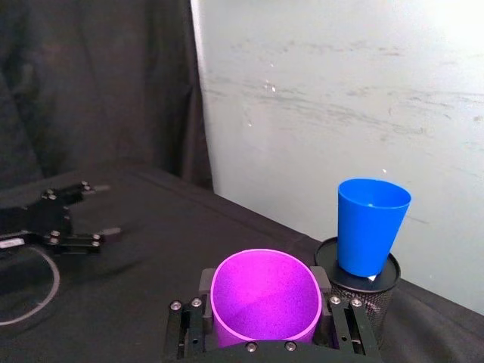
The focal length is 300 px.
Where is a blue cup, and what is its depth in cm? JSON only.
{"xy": [375, 234], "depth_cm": 25.8}
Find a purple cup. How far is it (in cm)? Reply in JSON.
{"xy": [266, 295], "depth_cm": 16.8}
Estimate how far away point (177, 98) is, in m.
0.911
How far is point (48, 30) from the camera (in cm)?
65.3
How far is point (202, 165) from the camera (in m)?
1.015
